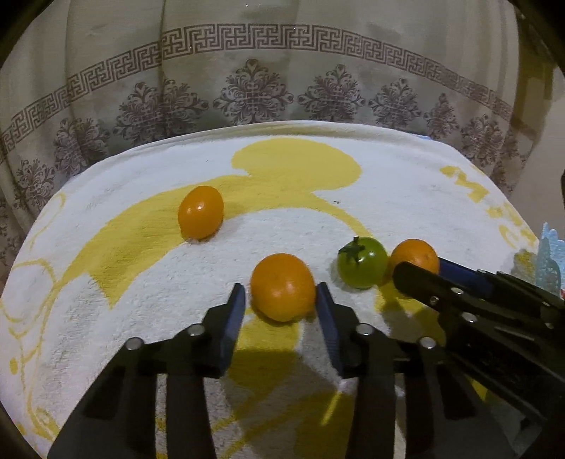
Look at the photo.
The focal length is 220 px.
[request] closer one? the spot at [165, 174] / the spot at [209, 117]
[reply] The spot at [165, 174]
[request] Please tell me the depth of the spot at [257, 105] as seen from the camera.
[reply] Around 34.8 cm
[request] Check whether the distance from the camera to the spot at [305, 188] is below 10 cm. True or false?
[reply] False
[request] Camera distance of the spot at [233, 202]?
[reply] Around 19.2 cm
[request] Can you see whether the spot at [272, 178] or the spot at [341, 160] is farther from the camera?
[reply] The spot at [341, 160]
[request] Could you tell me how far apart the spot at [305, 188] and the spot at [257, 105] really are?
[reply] Around 24.3 cm
